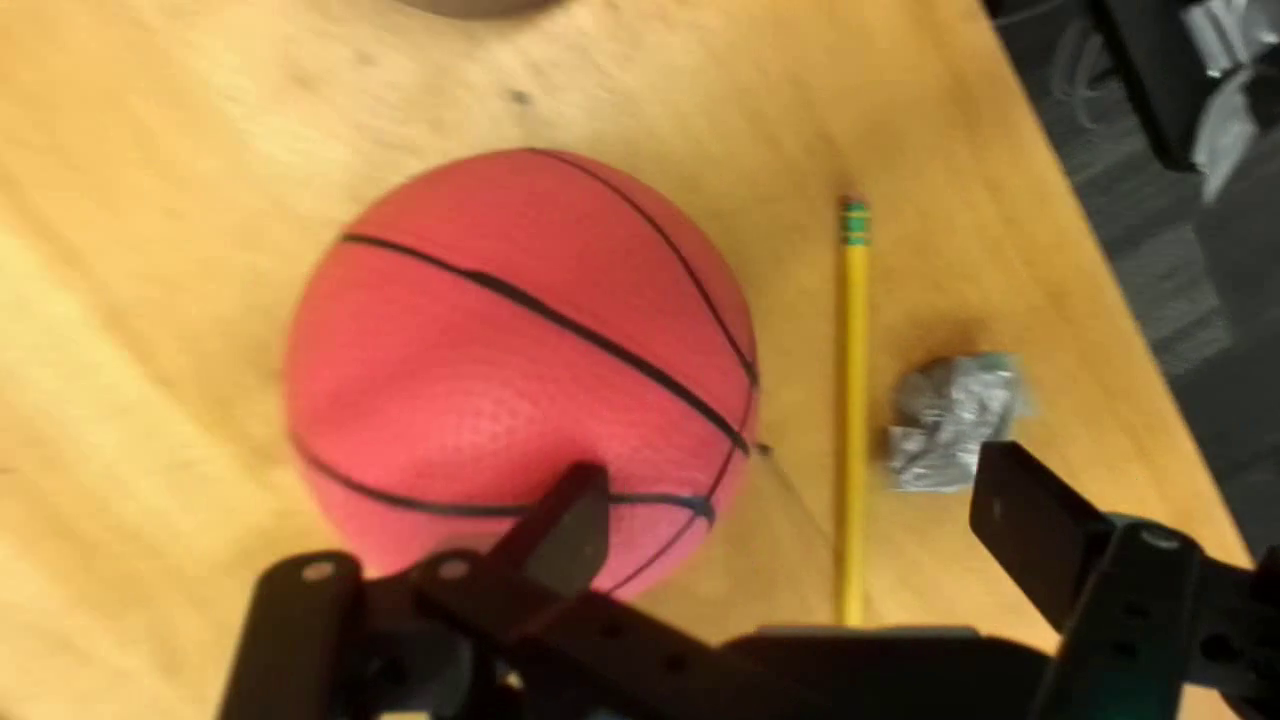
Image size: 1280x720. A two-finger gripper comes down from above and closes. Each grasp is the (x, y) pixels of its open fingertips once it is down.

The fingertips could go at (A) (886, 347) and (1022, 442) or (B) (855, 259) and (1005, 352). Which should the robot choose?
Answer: A

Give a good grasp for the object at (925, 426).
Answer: [[844, 441], [1044, 388]]

